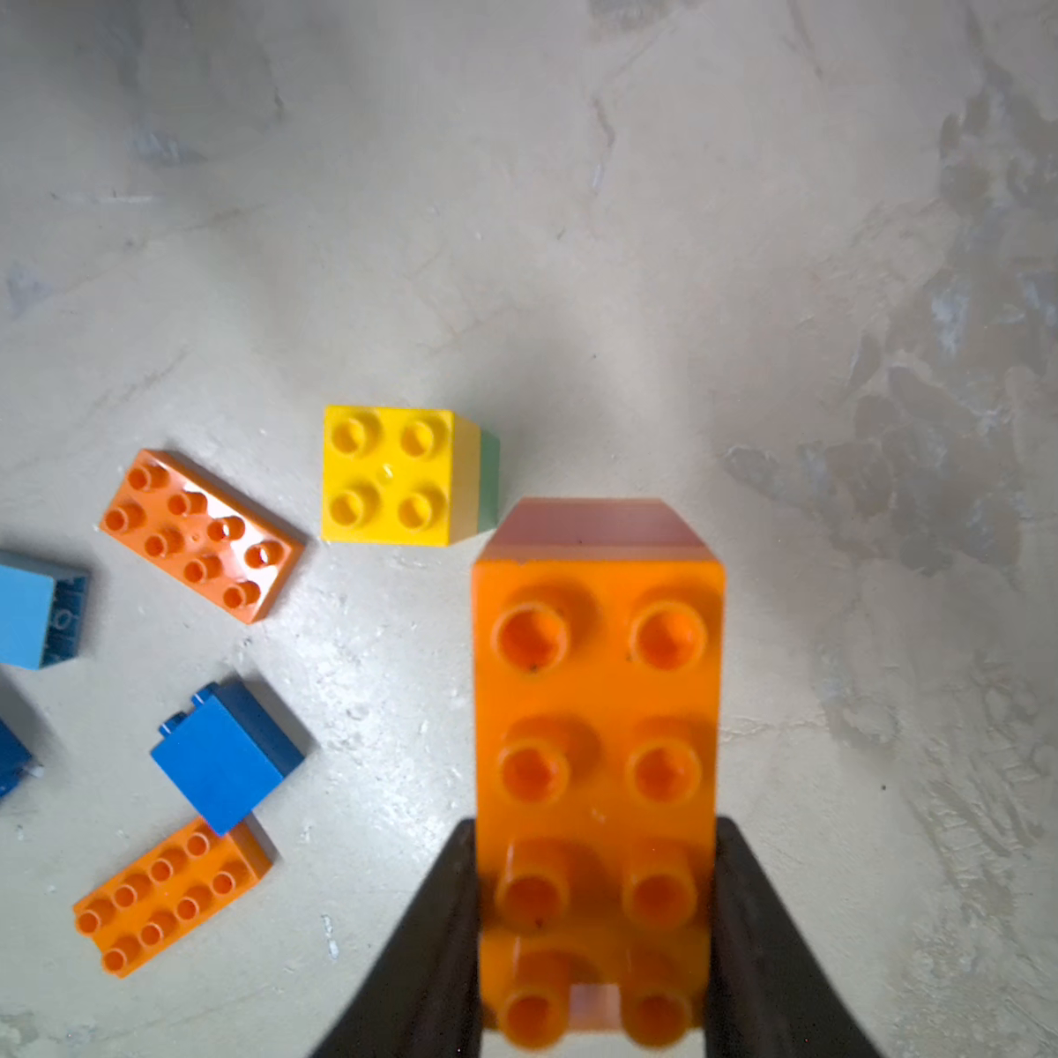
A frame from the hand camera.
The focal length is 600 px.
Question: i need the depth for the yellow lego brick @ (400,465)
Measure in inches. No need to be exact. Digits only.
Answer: 6

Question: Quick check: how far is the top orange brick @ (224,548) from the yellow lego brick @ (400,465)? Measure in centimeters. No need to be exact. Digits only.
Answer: 11

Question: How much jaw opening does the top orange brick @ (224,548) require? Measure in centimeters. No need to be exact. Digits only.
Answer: 3

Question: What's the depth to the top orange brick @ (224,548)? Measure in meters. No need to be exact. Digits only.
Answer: 0.22

